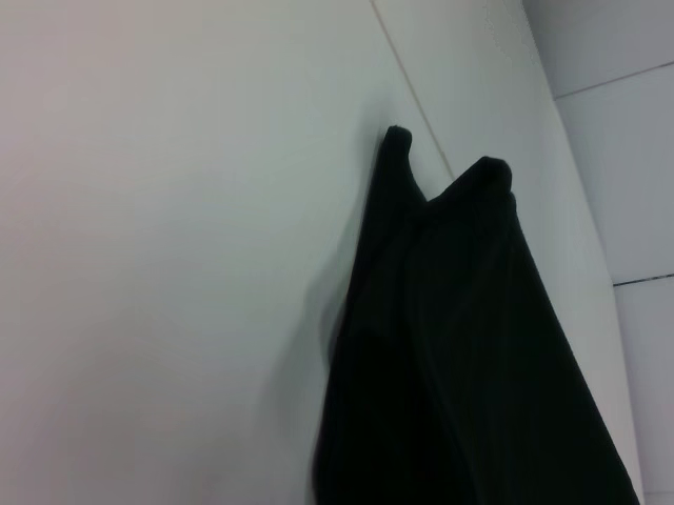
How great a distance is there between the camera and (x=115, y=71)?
145mm

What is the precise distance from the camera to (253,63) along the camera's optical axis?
20.1 cm

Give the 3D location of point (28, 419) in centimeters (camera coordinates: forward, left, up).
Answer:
(10.9, 5.0, -2.7)

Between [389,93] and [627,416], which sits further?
[627,416]

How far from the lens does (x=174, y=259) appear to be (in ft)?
0.49

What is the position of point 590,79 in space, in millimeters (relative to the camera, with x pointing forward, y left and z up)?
(952, -383, 261)

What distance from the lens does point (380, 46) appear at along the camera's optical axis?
1.035 feet

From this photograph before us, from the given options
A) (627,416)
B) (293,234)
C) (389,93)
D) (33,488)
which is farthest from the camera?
(627,416)

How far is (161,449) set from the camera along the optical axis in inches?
5.27

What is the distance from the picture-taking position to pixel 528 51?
0.79 metres

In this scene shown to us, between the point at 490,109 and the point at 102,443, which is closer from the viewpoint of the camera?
the point at 102,443

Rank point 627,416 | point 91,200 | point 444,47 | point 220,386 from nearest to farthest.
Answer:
1. point 91,200
2. point 220,386
3. point 444,47
4. point 627,416

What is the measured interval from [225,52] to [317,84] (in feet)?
0.19

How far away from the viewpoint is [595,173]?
103.6 centimetres

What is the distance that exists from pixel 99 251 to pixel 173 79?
0.183ft

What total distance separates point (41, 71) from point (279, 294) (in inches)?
3.43

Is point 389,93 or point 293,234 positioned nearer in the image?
point 293,234

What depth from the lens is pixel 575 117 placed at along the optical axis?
99.0 cm

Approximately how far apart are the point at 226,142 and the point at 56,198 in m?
0.06

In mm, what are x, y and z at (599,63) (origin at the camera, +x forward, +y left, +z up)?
(935, -389, 279)

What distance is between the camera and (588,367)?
2.273ft

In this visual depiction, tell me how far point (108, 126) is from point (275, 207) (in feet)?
0.21

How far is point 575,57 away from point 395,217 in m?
0.79
